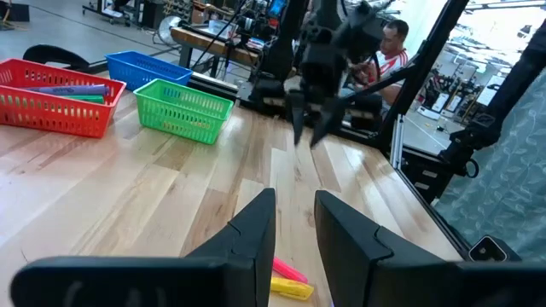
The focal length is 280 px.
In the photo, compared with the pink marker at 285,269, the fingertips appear higher.
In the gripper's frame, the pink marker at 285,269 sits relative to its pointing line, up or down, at 15 cm down.
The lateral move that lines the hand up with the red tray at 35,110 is 32 cm to the left.
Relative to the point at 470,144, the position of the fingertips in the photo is lower.
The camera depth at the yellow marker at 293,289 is 27 cm.
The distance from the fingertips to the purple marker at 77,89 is 44 cm.
